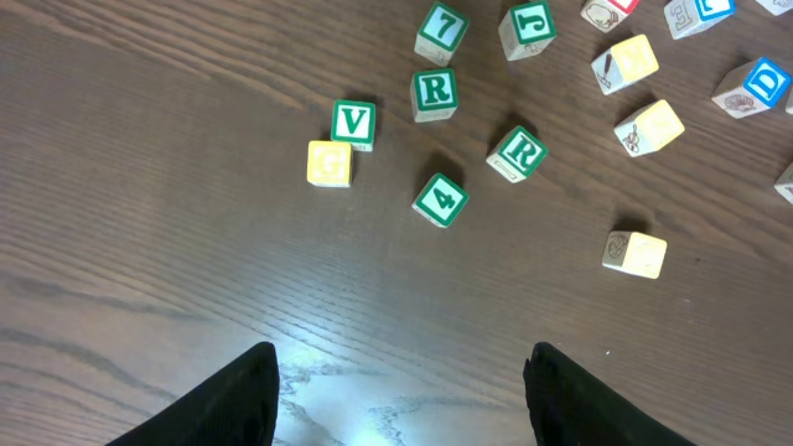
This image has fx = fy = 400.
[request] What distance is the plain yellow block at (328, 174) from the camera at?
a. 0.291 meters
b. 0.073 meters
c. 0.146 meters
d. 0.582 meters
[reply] a. 0.291 meters
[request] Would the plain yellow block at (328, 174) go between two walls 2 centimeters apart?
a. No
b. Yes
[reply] a. No
